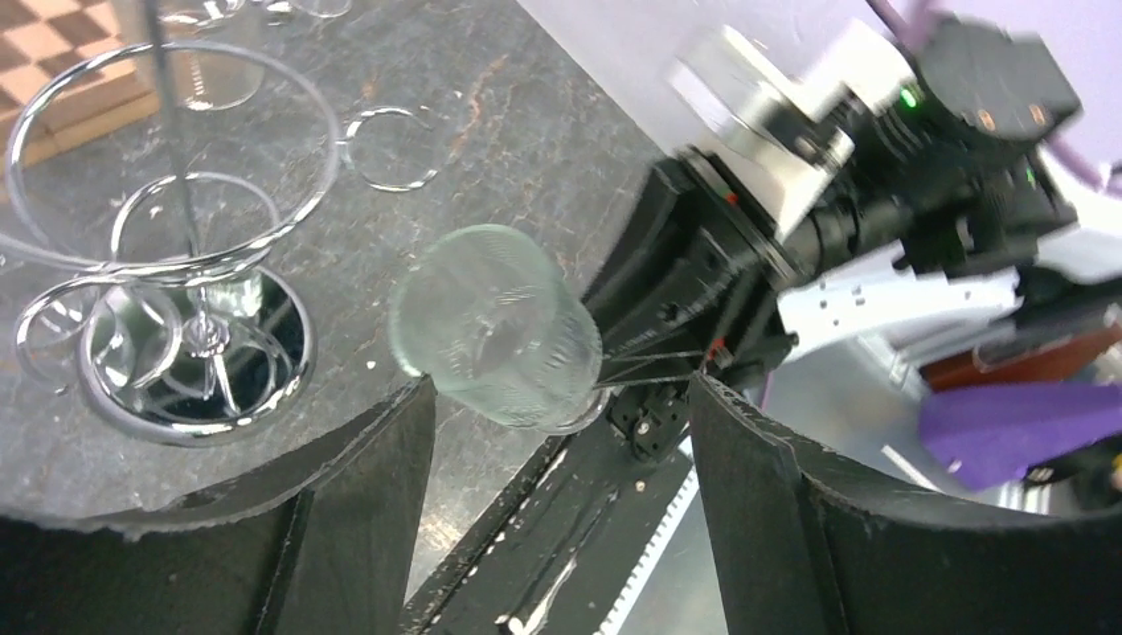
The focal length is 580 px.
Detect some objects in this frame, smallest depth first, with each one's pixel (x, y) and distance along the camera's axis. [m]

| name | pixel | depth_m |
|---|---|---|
| clear drinking glass | [495, 324] | 0.204 |
| metal cup rack | [200, 348] | 0.403 |

